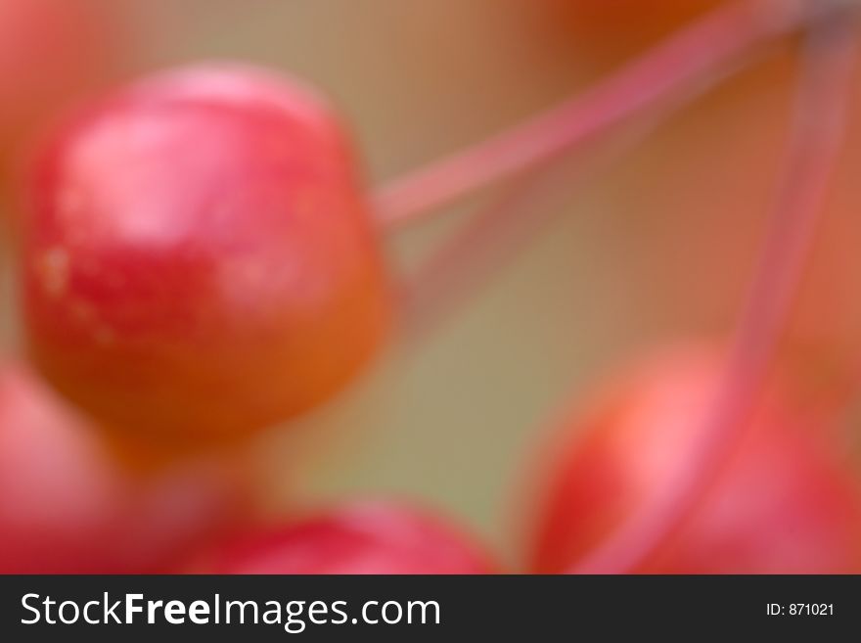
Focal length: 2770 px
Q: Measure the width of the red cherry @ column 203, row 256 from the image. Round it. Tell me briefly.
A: Probably around 1 cm.
